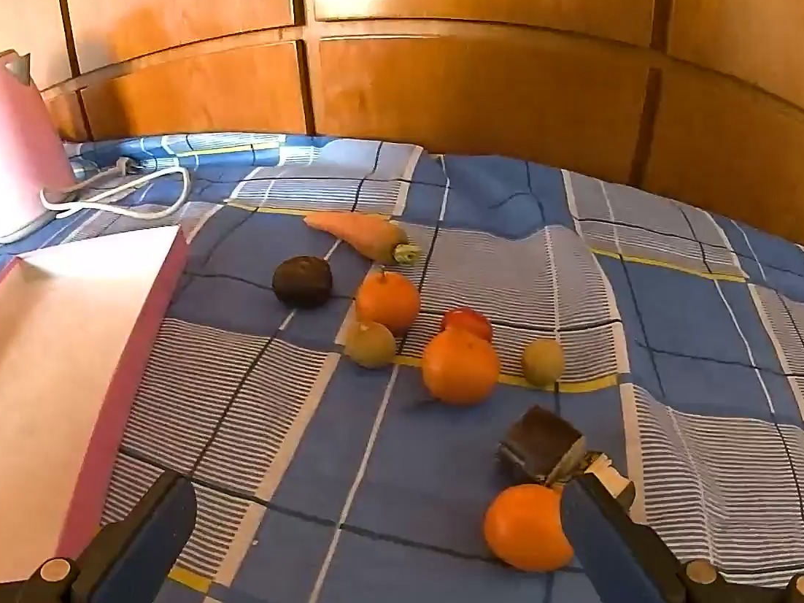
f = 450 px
**Is it false or true that the dark round fruit at (303, 282) lies on the side of the small red fruit at (465, 318) opposite the left?**
false

**To avoid crossing, the arm entering from the image's right edge should take which object, the dark round fruit at (303, 282) or the small red fruit at (465, 318)?**
the small red fruit

